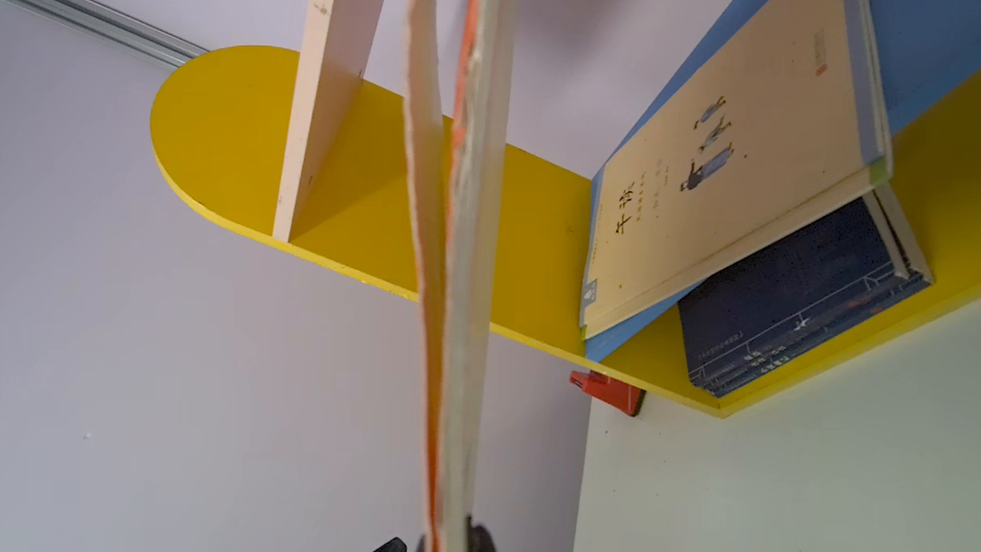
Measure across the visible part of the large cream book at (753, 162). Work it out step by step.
True size ≈ 25.7 cm
Endpoints: (584, 330), (874, 43)
Size in pixels = √((874 - 584)² + (330 - 43)²) = 408 px
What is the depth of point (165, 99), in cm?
43.4
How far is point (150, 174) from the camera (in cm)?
73.3
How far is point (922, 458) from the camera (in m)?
0.308
